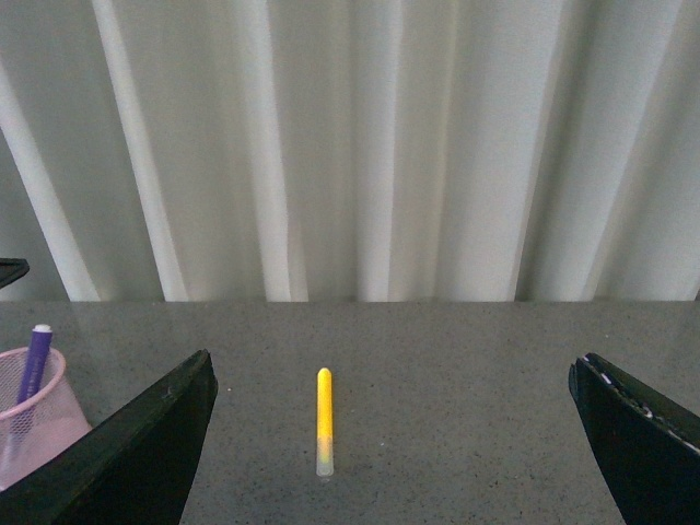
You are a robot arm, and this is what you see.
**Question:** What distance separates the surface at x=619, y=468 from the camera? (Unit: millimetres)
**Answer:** 84 mm from the camera.

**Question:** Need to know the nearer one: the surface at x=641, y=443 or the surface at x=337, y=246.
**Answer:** That's the surface at x=641, y=443.

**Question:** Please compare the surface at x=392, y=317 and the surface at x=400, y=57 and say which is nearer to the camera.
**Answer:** The surface at x=400, y=57 is closest.

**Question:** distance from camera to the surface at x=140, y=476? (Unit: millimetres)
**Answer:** Estimated at 72 mm.

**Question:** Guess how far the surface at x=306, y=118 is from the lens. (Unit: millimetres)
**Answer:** Estimated at 551 mm.

